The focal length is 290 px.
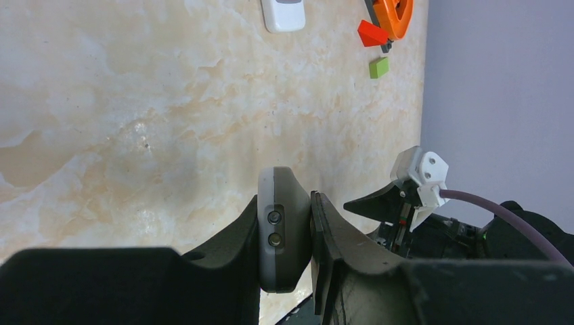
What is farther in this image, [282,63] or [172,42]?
[282,63]

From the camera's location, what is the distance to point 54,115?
0.573ft

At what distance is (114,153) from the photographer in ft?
0.67

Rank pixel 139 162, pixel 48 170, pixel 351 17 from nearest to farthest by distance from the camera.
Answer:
pixel 48 170
pixel 139 162
pixel 351 17

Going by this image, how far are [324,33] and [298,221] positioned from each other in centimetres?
33.4

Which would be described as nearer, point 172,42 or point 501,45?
point 172,42

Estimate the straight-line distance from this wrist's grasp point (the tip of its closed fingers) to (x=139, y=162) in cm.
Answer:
13.4

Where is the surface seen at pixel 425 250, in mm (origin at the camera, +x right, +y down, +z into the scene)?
(144, 95, 314)

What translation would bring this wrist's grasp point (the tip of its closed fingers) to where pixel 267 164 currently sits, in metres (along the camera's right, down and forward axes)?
(-0.028, -0.017, 0.176)

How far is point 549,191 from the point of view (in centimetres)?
66.2

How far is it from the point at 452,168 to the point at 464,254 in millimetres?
554

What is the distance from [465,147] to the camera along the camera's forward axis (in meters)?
0.76

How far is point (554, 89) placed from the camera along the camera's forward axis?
0.63 m

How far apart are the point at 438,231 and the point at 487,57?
588 millimetres

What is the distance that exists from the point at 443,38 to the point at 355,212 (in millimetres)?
591

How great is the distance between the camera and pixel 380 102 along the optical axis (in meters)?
0.54

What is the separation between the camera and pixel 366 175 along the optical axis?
1.737 feet

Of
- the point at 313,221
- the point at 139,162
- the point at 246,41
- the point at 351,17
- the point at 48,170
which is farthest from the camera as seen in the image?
the point at 351,17

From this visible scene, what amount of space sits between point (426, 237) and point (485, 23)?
2.088 ft

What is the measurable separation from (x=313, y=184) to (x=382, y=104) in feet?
0.81

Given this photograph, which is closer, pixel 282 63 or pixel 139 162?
pixel 139 162

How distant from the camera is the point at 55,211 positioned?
0.592ft

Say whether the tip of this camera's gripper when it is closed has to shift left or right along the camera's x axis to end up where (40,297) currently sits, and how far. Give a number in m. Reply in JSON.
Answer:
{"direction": "left", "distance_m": 0.026}

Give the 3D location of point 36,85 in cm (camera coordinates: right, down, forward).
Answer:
(-14.8, -4.4, 16.7)

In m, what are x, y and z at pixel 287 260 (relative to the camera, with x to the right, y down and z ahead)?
(-0.002, 0.036, 0.107)

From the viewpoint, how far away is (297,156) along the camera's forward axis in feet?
1.20

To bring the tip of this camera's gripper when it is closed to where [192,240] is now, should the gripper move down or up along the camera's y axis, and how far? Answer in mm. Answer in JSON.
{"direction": "down", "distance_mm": 51}
